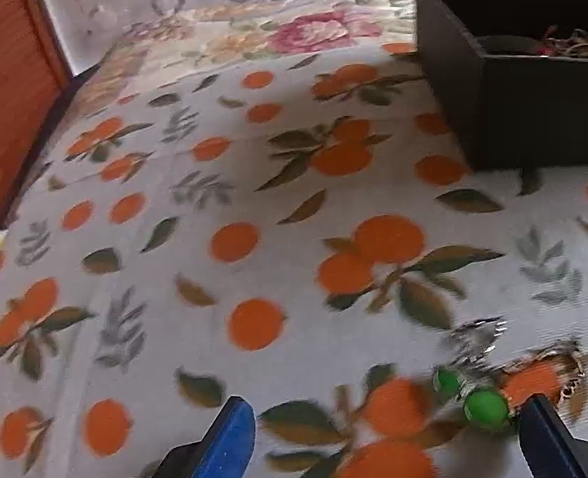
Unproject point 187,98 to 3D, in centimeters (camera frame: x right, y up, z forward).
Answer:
(-7.4, 9.3, 27.8)

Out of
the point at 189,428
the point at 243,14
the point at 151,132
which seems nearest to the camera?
the point at 189,428

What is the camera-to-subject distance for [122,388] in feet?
0.48

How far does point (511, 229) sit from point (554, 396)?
0.229 feet

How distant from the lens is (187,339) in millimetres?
154

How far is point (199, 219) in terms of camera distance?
195 millimetres

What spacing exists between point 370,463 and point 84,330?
0.413ft

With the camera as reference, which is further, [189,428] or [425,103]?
[425,103]

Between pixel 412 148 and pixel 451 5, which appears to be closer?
pixel 412 148

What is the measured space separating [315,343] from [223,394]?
0.115 feet

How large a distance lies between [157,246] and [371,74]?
0.16 metres

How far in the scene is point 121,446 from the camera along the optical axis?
0.429 ft

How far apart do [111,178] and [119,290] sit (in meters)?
0.09

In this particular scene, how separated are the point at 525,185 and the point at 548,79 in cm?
5.0

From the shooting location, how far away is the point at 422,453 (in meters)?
0.11

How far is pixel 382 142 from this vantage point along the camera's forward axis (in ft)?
0.67

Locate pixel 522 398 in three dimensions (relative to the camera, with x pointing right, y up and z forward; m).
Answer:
(0.068, -0.048, 0.113)

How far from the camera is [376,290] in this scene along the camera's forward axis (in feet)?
0.49

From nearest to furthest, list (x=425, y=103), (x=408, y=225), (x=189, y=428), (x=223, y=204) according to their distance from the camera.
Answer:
1. (x=189, y=428)
2. (x=408, y=225)
3. (x=223, y=204)
4. (x=425, y=103)

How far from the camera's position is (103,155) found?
0.840 ft

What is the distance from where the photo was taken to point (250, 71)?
0.28 meters

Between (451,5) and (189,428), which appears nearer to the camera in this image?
(189,428)

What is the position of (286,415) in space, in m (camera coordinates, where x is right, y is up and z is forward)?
(-0.004, -0.053, 0.127)
